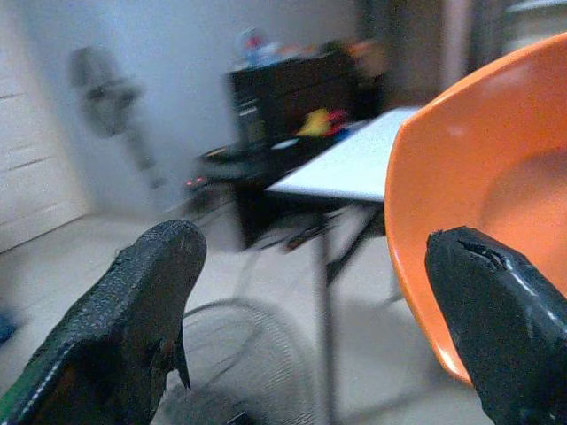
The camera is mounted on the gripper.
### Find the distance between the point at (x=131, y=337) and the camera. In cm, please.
6.1 centimeters.

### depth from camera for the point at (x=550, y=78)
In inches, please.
6.3 inches.

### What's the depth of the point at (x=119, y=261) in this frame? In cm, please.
7.3 centimeters.

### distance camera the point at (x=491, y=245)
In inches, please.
3.1 inches.

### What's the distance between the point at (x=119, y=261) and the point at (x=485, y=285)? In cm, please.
7.5 centimeters.

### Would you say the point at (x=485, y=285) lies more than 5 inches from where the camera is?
No.

